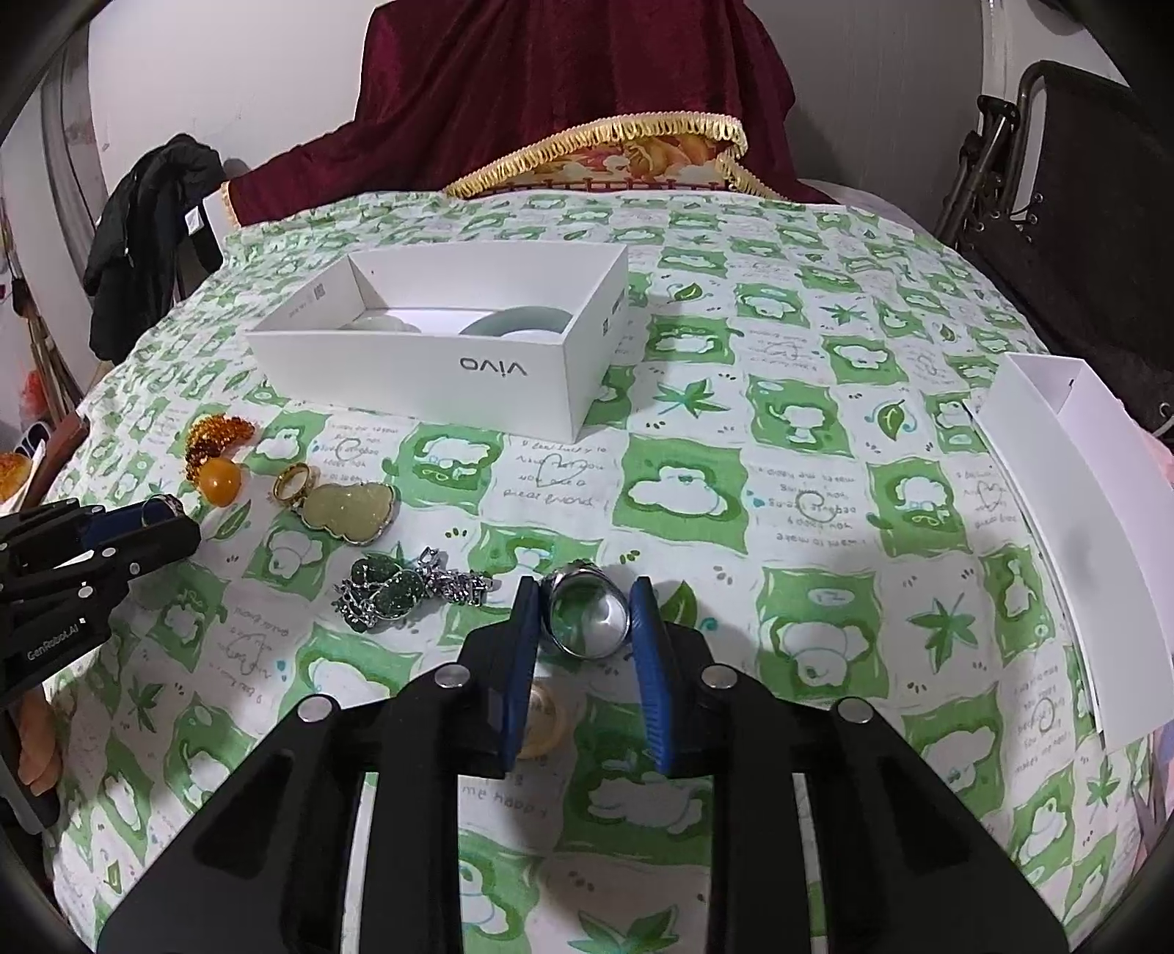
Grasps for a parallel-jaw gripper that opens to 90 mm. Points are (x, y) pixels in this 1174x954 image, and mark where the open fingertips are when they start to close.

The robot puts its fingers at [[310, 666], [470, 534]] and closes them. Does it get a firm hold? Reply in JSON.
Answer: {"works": true}

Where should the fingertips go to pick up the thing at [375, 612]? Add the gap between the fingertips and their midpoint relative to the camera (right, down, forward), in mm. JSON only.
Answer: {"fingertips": [[373, 536], [391, 658]], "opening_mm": 47, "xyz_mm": [-65, 36, 131]}

